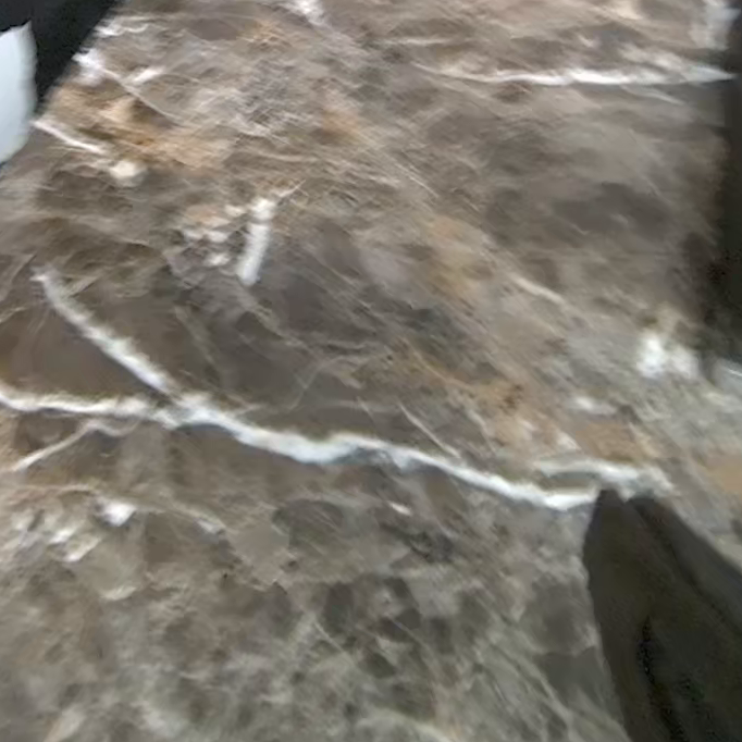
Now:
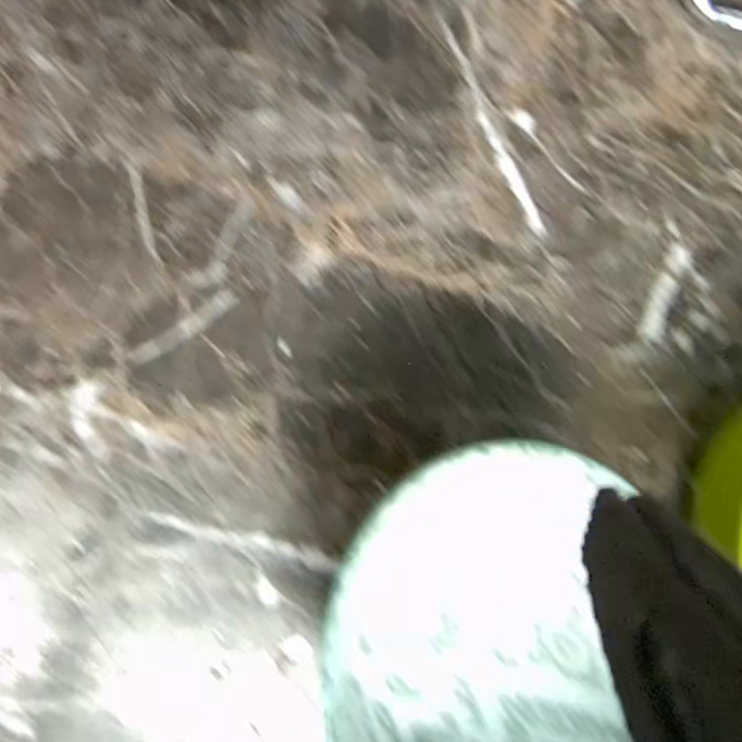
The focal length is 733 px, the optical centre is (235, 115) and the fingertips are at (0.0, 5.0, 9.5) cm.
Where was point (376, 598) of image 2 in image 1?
out of view
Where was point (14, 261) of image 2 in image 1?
out of view
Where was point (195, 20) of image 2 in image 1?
[358, 661]
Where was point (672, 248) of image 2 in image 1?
out of view
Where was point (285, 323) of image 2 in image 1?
out of view
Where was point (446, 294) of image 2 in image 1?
out of view
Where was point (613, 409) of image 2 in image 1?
out of view
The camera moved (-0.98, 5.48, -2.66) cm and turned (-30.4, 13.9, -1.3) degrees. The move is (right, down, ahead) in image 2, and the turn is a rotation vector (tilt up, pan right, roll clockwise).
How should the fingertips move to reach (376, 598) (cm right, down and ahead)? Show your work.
In image 1: out of view, so can't triangulate
Depth by eye ≈ 25.0 cm
Right of the camera ≈ 4.9 cm
Down from the camera ≈ 15.5 cm
Offset = (right, down, depth) − fingertips = (4.9, 15.5, 25.0) − (0.0, 5.0, 9.5) = (4.9, 10.5, 15.5) cm
Would the fingertips close on that exact spot? no
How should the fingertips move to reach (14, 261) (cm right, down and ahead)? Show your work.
In image 1: out of view, so can't triangulate
Depth by eye ≈ 26.4 cm
Right of the camera ≈ -7.9 cm
Down from the camera ≈ 4.9 cm
Offset = (right, down, depth) − fingertips = (-7.9, 4.9, 26.4) − (0.0, 5.0, 9.5) = (-7.9, -0.1, 16.9) cm
Would the fingertips close on that exact spot? no
